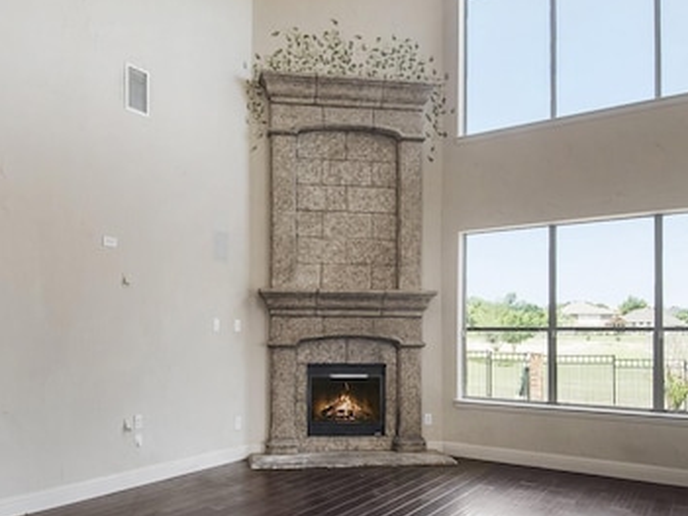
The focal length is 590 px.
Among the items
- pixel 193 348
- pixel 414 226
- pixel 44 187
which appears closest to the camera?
pixel 44 187

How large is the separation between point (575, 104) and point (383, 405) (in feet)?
11.0

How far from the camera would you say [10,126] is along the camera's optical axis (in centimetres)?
391

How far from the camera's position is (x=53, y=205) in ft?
13.5

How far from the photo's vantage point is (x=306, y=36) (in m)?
6.13

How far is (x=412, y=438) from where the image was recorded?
19.0 ft

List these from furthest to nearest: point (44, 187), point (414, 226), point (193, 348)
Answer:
1. point (414, 226)
2. point (193, 348)
3. point (44, 187)

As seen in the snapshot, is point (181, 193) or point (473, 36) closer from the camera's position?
point (181, 193)

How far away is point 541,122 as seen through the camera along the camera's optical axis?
5.93 metres

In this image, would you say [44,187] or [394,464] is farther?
[394,464]

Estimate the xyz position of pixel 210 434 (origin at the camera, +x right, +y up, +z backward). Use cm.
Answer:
(-123, -162, -522)

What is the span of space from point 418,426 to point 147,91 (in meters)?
3.97

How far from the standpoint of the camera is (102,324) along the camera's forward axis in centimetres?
438

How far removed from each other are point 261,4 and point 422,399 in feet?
14.0

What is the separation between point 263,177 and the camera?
5932 mm

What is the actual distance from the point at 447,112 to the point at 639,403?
330 centimetres

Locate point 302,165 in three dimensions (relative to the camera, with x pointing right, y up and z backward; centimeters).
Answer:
(-43, 90, -600)

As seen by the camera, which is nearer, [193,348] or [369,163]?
[193,348]

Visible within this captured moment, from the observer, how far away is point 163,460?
4.74 m

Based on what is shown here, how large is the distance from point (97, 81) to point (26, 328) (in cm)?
195

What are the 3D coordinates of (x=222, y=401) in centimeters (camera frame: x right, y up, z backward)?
(-115, -134, -537)

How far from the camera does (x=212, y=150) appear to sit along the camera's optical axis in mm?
5504

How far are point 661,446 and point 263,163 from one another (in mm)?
4349
